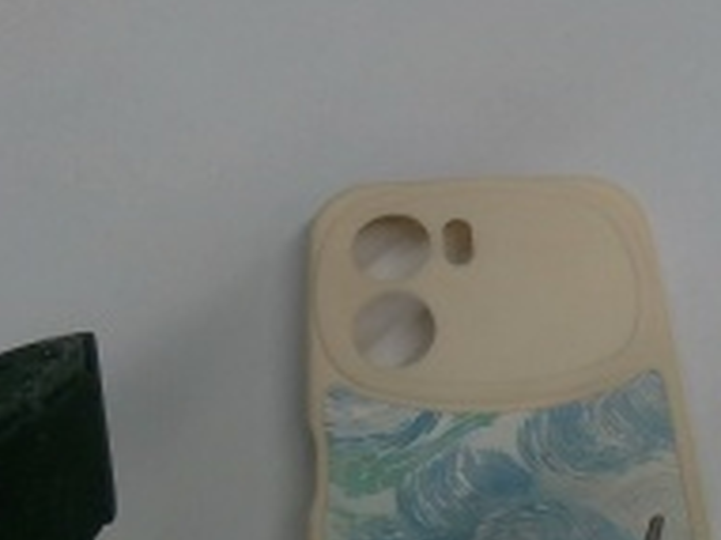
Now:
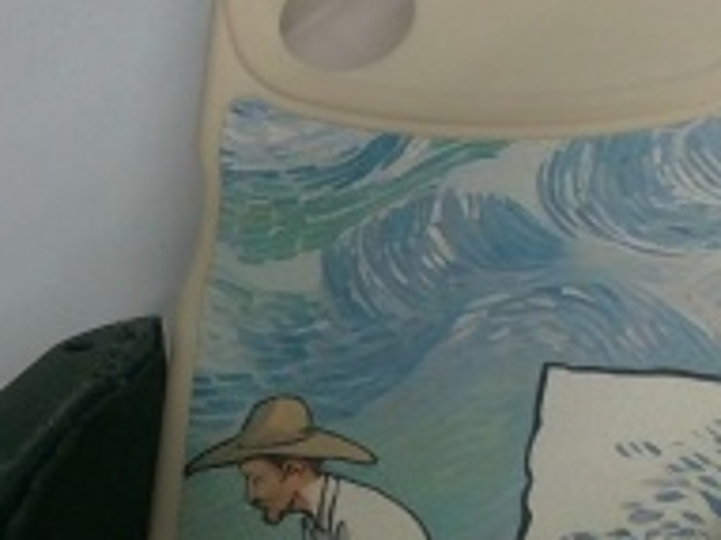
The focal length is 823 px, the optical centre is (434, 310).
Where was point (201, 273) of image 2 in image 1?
[322, 504]
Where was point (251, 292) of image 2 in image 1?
[354, 515]
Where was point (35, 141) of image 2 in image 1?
[194, 407]
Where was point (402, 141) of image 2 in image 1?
[435, 416]
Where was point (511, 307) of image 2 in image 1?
[507, 519]
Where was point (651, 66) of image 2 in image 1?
[581, 353]
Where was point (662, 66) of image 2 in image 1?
[587, 353]
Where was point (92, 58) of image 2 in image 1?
[225, 347]
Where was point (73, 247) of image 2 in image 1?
[227, 479]
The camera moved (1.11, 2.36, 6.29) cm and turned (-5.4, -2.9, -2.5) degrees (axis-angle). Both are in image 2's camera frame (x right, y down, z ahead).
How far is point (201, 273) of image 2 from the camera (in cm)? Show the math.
Match in image 1: (322, 504)
Lens distortion: small
With the camera's turn undone = (322, 504) rotated by (5.4, 2.9, 2.5) degrees = (359, 419)
Parallax in x = 359 - 201 = 158 px
Pixels from centre = 359 - 434 = -75 px
Depth = (focal length * move right - pixels from centre * move ahead) / parallax = (823 * 1.11 - (-75) * 6.29) / 158 = (913.53 - (-471.75)) / 158 = 1385.28 / 158 = 8.8 cm
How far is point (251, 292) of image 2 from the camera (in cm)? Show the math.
Match in image 1: (354, 515)
Lens distortion: small
With the camera's turn undone = (354, 515) rotated by (5.4, 2.9, 2.5) degrees = (390, 431)
Parallax in x = 390 - 251 = 139 px
Pixels from centre = 390 - 434 = -44 px
Depth = (focal length * move right - pixels from centre * move ahead) / parallax = (823 * 1.11 - (-44) * 6.29) / 139 = (913.53 - (-276.76)) / 139 = 1190.29 / 139 = 8.6 cm
